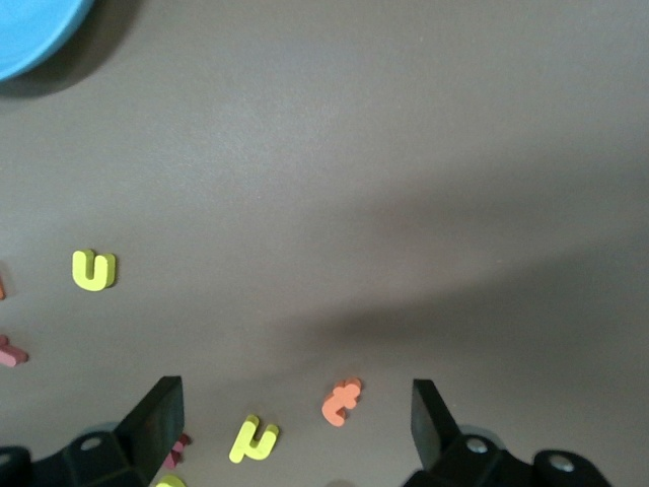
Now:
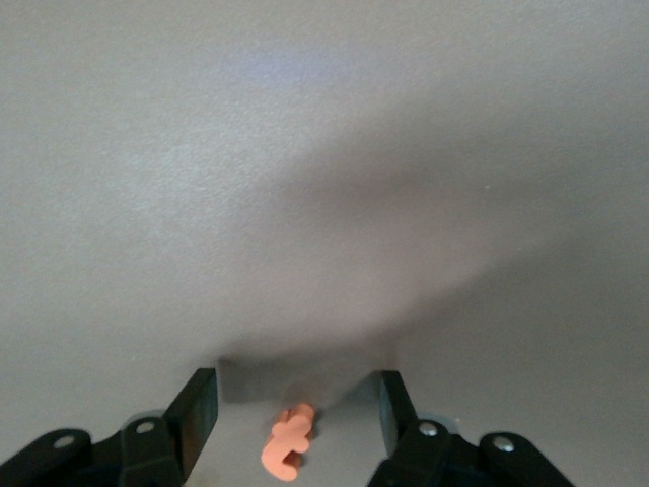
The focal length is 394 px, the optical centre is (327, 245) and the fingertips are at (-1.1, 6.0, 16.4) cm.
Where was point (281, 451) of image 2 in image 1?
[336, 406]
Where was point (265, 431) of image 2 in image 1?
[326, 391]
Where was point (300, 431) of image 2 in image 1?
[351, 394]
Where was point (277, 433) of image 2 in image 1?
[336, 393]
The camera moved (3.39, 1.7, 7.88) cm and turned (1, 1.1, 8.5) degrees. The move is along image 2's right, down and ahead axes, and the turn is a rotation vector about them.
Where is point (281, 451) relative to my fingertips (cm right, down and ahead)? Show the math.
Same point in image 1: (336, 406)
Lens distortion: small
Corrected for the turn = (336, 406) rotated by (-1, -1.1, -8.5) degrees = (353, 411)
Disparity in x = 353 − 281 = 72 px
Pixels from centre = 353 − 327 = 26 px
Depth = (focal length × move right − pixels from centre × move ahead) / disparity = (394 × 3.39 − 26 × 7.88) / 72 = (1335.66 − 204.88) / 72 = 1130.78 / 72 = 15.7 cm
Right of the camera = (x − centre x) × depth / focal length = (281 − 327) × 15.7 / 394 = -1.8 cm
Down from the camera = (y − centre y) × depth / focal length = (451 − 245) × 15.7 / 394 = 8.2 cm
From the fingertips = (right, down, depth) − fingertips = (-1.8, 8.2, 15.7) − (-1.1, 6.0, 16.4) = (-0.7, 2.2, -0.7) cm
Is that point where the fingertips would close? no
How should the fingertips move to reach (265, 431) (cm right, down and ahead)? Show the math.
Same point in image 1: (326, 391)
Lens distortion: small
Corrected for the turn = (326, 391) rotated by (-1, -1.1, -8.5) degrees = (341, 398)
Disparity in x = 341 − 265 = 76 px
Pixels from centre = 341 − 327 = 14 px
Depth = (focal length × move right − pixels from centre × move ahead) / disparity = (394 × 3.39 − 14 × 7.88) / 76 = (1335.66 − 110.32) / 76 = 1225.34 / 76 = 16.1 cm
Right of the camera = (x − centre x) × depth / focal length = (265 − 327) × 16.1 / 394 = -2.5 cm
Down from the camera = (y − centre y) × depth / focal length = (431 − 245) × 16.1 / 394 = 7.6 cm
From the fingertips = (right, down, depth) − fingertips = (-2.5, 7.6, 16.1) − (-1.1, 6.0, 16.4) = (-1.4, 1.6, -0.3) cm
Is that point where the fingertips would close? maybe
